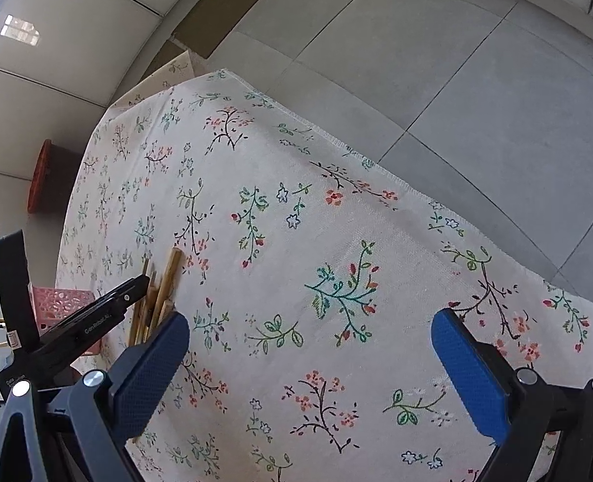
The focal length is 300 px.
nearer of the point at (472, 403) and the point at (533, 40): the point at (472, 403)
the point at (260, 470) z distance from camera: 18.1 centimeters
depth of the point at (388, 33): 43.4 centimeters
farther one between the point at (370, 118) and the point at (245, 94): the point at (370, 118)
